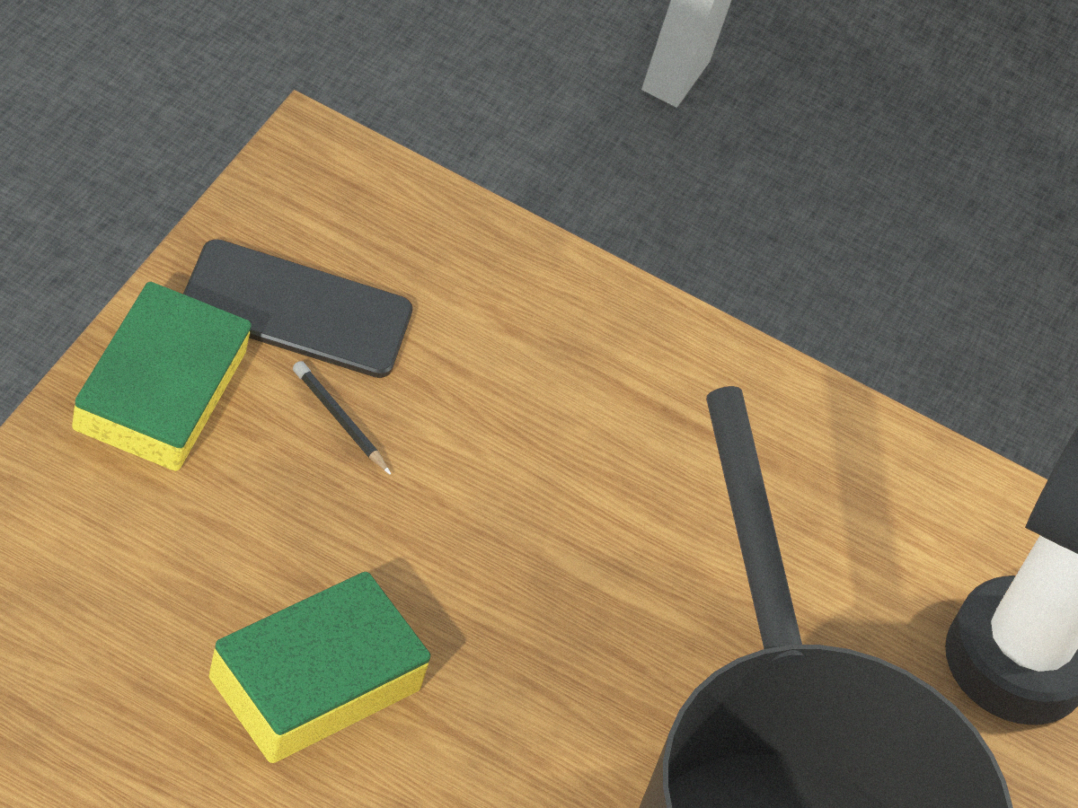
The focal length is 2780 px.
distance camera to the phone at 303,307: 180 centimeters
sensor-to-pencil at 339,414 distance: 175 centimeters
camera range to the sponge at 161,375: 171 centimeters
the point at 289,692 depth value: 158 centimeters
estimated 3D distance, the pencil at 339,414 to the sponge at 161,375: 12 centimeters
